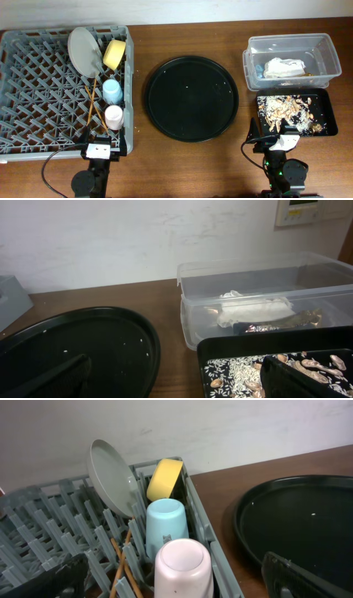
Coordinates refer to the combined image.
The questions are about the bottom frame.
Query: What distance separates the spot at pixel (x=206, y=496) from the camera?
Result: about 47.8 centimetres
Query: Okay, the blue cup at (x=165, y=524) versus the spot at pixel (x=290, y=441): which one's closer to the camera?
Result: the blue cup at (x=165, y=524)
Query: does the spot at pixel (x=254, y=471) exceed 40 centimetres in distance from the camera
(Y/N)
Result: Y
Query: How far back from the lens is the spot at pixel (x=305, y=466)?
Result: about 53.6 centimetres
